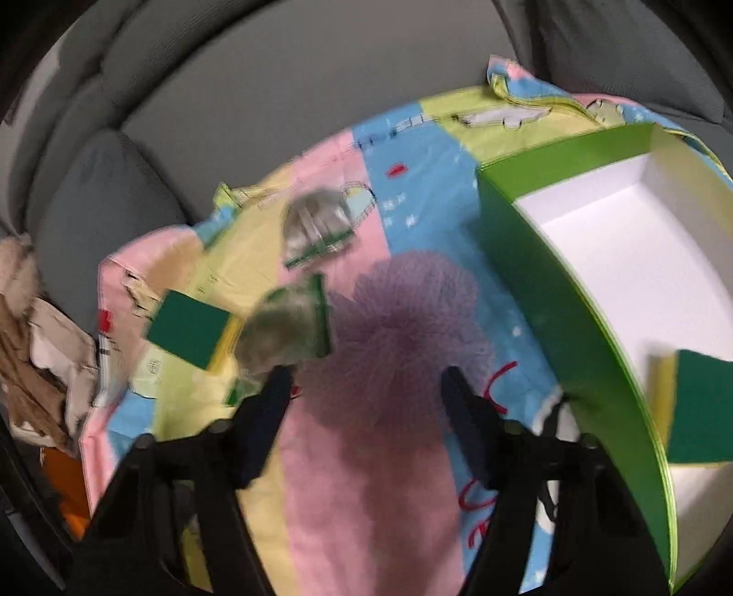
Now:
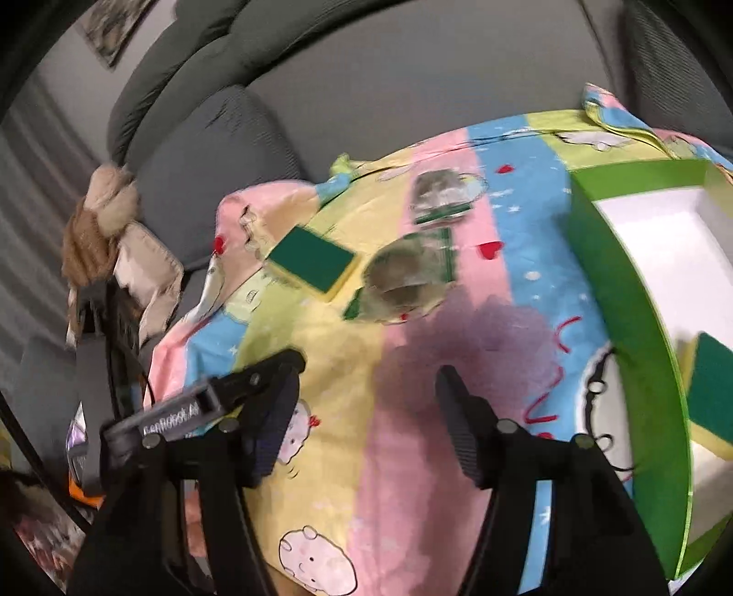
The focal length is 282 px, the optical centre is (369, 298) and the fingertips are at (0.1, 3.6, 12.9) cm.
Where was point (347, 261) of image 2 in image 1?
[224, 323]
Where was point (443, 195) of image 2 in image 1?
[319, 225]
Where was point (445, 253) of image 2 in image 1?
[318, 312]
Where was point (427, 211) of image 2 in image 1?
[301, 249]
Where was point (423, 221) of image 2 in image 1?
[299, 262]
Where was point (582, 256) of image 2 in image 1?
[506, 273]
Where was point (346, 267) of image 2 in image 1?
[224, 331]
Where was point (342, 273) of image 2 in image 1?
[220, 340]
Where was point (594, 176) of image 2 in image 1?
[510, 169]
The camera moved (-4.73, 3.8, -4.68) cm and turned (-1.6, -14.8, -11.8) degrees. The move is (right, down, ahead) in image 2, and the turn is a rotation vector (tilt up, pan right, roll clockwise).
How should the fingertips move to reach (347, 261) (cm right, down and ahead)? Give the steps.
Match in image 1: (224, 323)
Lens distortion: too large to triangulate
Depth by eye ≈ 31.7 cm
Right of the camera = (x - centre x) * depth / focal length = (347 - 369) * 31.7 / 282 = -2.5 cm
Down from the camera = (y - centre y) * depth / focal length = (261 - 298) * 31.7 / 282 = -4.2 cm
From the fingertips = (right, down, depth) - fingertips = (-2.5, -4.2, 31.7) - (0.1, 3.6, 12.9) = (-2.6, -7.8, 18.8) cm
Between the fingers? no
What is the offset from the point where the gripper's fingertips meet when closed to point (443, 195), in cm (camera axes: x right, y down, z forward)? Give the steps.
Match in image 1: (319, 225)
Lens distortion: too large to triangulate
Depth by eye ≈ 27.3 cm
Right of the camera ≈ 7.7 cm
Down from the camera ≈ -10.7 cm
From the fingertips = (right, down, depth) - fingertips = (7.7, -10.7, 27.3) - (0.1, 3.6, 12.9) = (7.6, -14.3, 14.4) cm
Between the fingers? no
